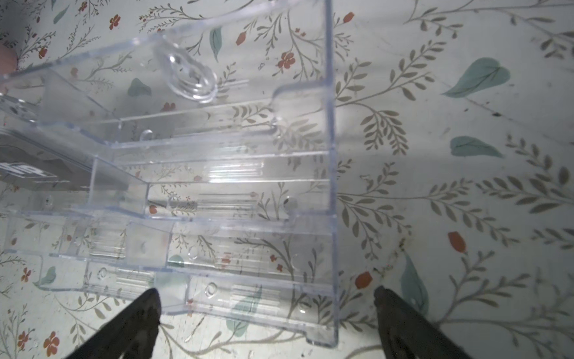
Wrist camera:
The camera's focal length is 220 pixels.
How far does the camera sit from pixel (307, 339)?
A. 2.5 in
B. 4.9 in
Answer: B. 4.9 in
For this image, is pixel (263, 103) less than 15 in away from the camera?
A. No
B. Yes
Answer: B. Yes
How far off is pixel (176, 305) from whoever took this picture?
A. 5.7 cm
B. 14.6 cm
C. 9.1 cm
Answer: B. 14.6 cm
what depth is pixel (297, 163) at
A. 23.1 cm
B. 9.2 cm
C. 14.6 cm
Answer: C. 14.6 cm
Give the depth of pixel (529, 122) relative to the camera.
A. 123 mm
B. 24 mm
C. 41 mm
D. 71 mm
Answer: A. 123 mm
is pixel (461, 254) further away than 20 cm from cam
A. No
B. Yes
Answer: A. No
